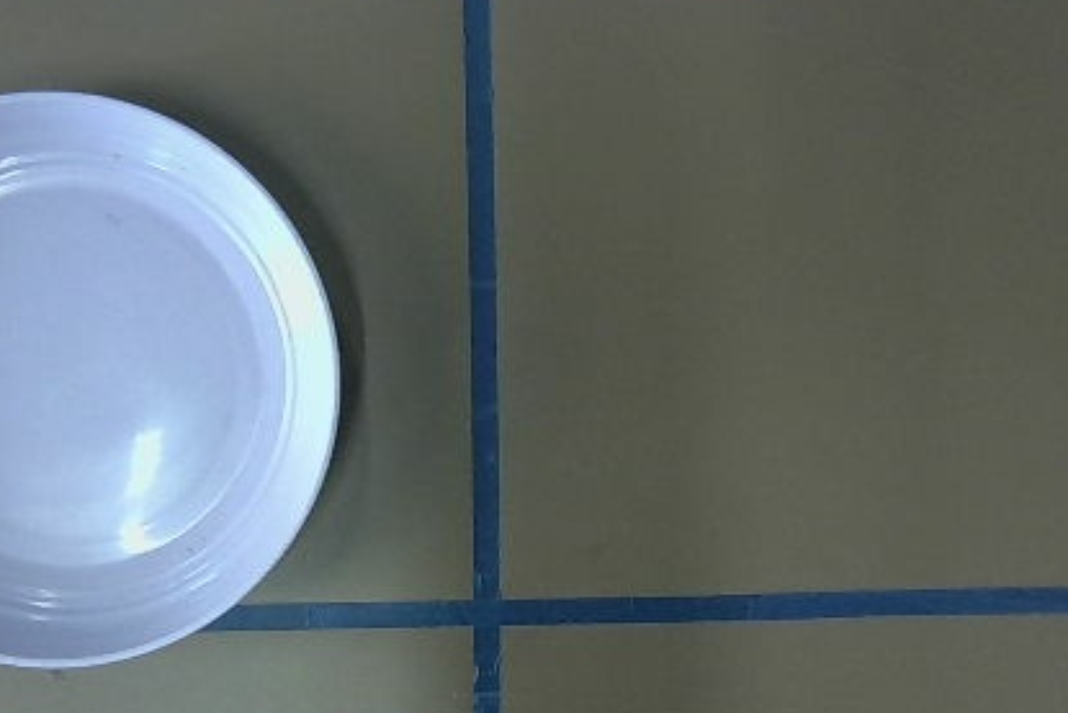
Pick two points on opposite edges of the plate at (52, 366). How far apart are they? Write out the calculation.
Real size ≈ 19.8 cm
Opposite edges: (51, 93), (51, 665)
Apparent size = 665 - 93 = 572 px
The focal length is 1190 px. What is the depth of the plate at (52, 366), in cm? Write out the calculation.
Distance = focal length * real size / apparent size = 1190 * 19.8 / 572 = 41.2 cm
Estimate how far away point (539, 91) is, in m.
0.435
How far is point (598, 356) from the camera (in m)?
0.440
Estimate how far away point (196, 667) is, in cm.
44.2
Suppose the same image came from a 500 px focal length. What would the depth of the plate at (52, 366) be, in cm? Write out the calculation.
Distance = focal length * real size / apparent size = 500 * 19.8 / 572 = 17.3 cm
